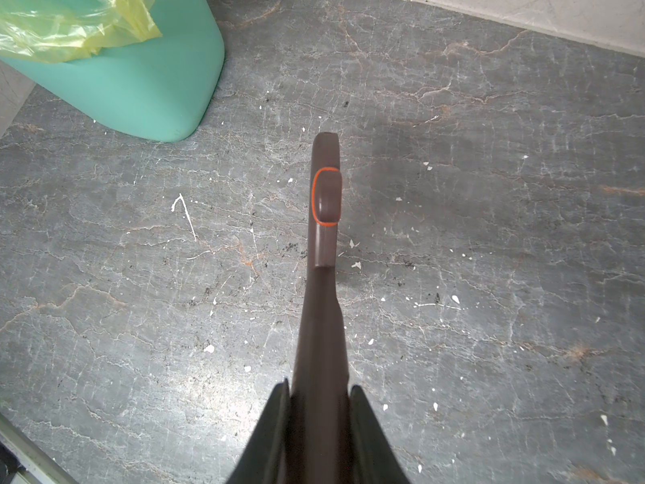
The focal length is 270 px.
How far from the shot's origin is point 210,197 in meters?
0.360

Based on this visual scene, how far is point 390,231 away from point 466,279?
0.310ft

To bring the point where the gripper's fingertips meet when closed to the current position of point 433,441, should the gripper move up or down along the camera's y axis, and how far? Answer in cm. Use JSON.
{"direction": "down", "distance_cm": 13.6}

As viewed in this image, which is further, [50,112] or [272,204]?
[50,112]

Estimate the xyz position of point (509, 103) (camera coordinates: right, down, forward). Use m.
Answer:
(0.228, -0.158, 0.335)

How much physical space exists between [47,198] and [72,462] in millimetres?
337

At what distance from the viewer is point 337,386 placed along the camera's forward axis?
82 mm

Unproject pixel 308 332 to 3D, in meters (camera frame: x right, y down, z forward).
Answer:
(-0.006, 0.032, 0.102)

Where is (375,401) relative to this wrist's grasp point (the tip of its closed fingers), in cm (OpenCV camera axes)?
(5.8, 10.7, 19.2)

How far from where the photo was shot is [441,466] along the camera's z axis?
10.51 inches

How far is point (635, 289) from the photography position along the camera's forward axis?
278 mm

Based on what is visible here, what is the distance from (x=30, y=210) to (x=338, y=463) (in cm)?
55.8

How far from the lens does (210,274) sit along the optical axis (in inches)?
13.30

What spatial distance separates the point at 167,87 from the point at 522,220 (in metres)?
0.427

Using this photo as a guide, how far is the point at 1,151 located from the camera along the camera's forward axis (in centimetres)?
42.7

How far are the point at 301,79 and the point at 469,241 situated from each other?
298 millimetres

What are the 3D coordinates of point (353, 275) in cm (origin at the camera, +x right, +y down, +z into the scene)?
(3.5, 3.6, 31.6)

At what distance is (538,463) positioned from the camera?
0.848 ft

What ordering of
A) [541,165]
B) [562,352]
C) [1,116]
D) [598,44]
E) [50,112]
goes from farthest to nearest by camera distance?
[1,116] → [50,112] → [598,44] → [541,165] → [562,352]

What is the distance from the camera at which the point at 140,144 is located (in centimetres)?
39.3

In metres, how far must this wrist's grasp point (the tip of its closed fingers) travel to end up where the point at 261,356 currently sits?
0.237

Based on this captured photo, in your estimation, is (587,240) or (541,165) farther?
(541,165)

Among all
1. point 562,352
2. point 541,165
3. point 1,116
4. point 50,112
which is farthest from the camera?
point 1,116

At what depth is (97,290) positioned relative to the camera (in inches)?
13.91

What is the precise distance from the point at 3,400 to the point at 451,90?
2.244ft

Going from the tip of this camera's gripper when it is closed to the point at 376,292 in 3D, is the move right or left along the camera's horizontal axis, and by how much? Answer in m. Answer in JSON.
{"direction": "right", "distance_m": 0.064}
